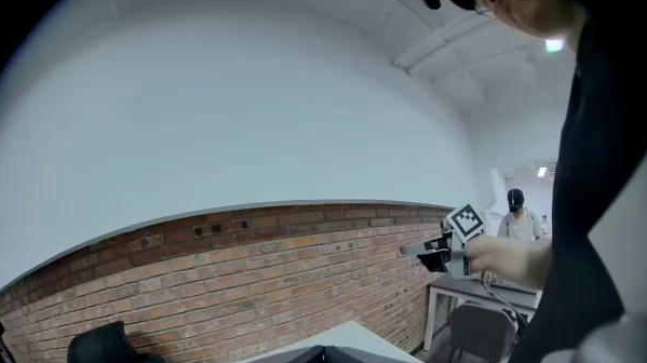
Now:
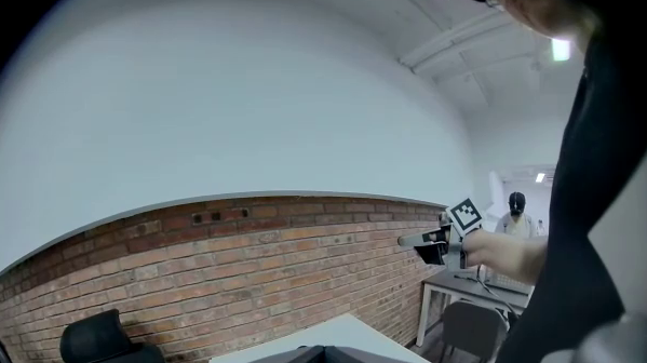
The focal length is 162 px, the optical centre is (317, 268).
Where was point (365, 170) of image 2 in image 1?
[364, 175]
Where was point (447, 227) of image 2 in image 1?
[449, 234]
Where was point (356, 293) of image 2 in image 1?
[360, 299]
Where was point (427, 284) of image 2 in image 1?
[432, 287]
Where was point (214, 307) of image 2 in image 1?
[217, 317]
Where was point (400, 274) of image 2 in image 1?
[404, 279]
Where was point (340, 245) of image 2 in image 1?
[342, 252]
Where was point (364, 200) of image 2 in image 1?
[364, 205]
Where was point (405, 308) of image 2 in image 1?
[411, 312]
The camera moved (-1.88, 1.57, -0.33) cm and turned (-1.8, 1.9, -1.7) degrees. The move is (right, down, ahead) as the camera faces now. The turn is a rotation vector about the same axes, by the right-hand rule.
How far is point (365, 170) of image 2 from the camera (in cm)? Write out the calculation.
Same point in image 1: (364, 175)
Lens distortion: too large to triangulate
Estimated depth ≈ 72.5 cm
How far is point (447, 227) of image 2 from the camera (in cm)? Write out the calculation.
Same point in image 1: (449, 234)
Lens distortion: too large to triangulate
Estimated depth ≈ 28.4 cm
